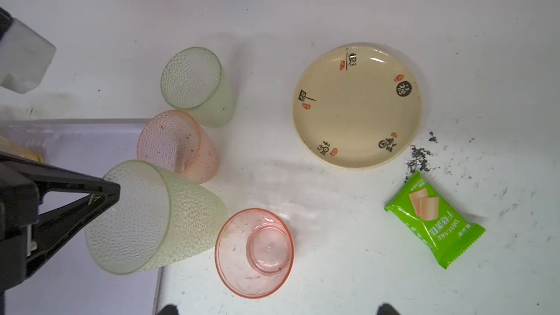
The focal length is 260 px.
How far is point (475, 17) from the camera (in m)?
0.326
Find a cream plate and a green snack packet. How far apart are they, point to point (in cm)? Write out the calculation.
Cream plate: pixel (357, 105), depth ~ 32.4 cm
Green snack packet: pixel (434, 221), depth ~ 26.5 cm
Offset in the image plane ~ 13.9 cm
Depth offset = 32.4 - 26.5 = 5.9 cm
Straight-line distance = sqrt(offset in the image plane**2 + depth offset**2) = sqrt(13.9**2 + 5.9**2) = 15.1 cm
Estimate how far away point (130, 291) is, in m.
0.321
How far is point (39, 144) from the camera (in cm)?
39.8
